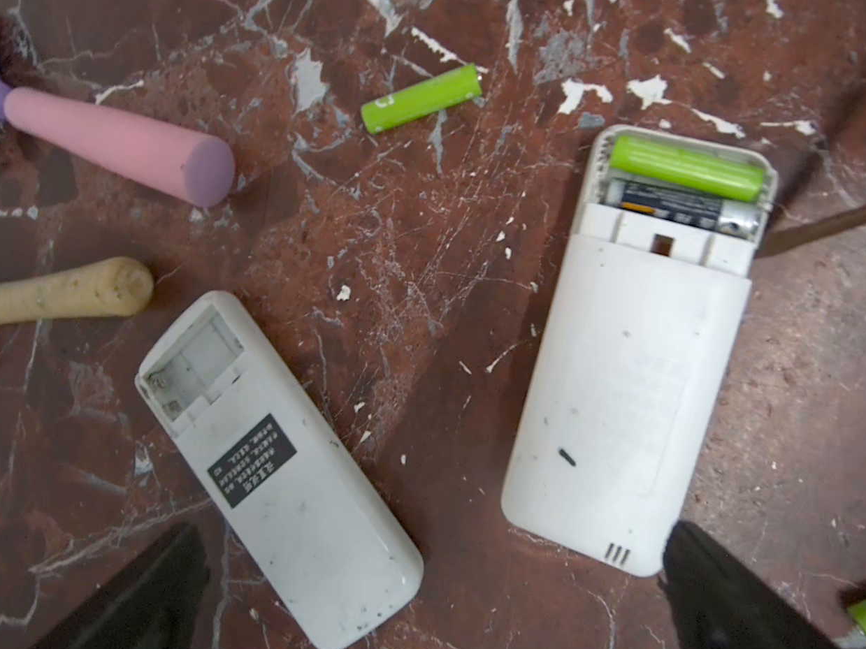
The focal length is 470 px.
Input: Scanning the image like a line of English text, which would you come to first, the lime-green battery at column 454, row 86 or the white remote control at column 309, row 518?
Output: the white remote control
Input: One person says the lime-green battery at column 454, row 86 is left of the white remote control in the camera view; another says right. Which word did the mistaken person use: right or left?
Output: left
